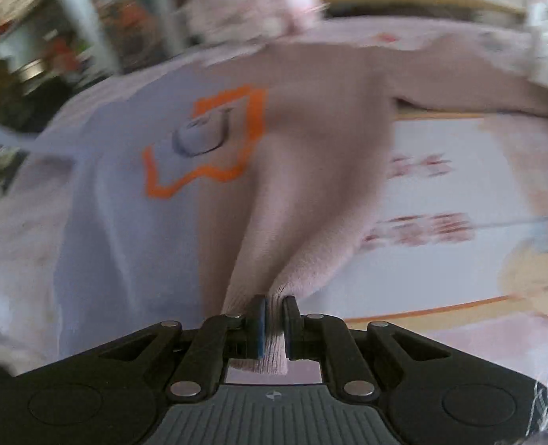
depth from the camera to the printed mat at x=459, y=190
About 210 millimetres from the camera.
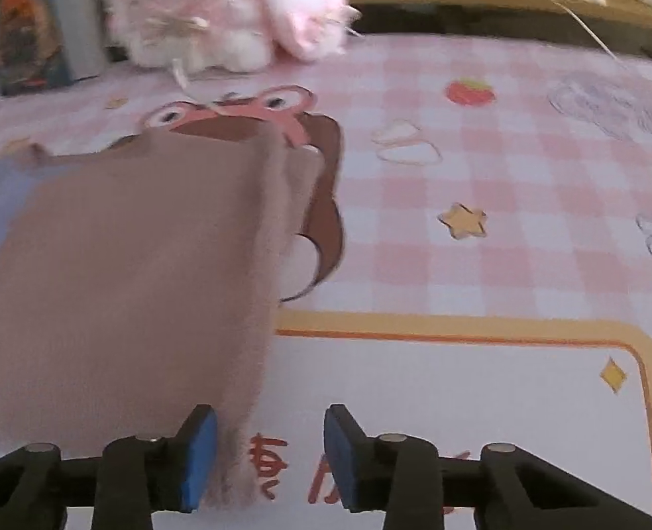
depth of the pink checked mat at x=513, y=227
About 247 millimetres from the camera.
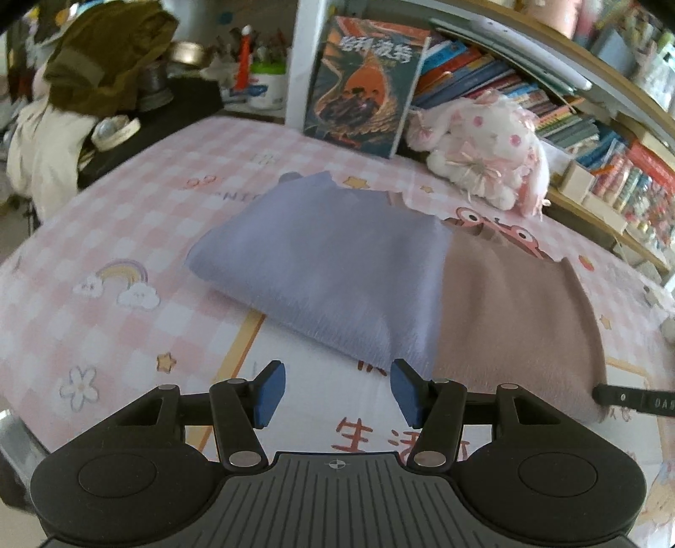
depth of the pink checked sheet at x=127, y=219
About 291 millimetres from the camera.
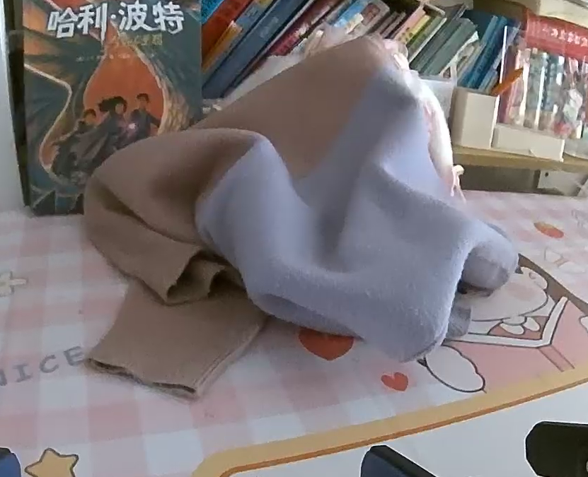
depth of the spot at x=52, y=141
About 435 millimetres from the camera.
